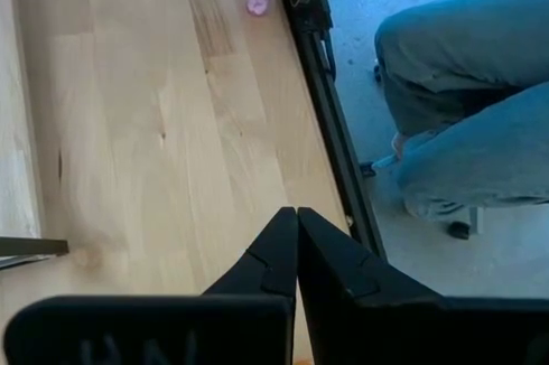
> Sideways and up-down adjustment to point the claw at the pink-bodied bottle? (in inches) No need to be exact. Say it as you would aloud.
left by zero inches; up by three inches
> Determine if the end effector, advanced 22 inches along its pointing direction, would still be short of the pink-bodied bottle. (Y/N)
N
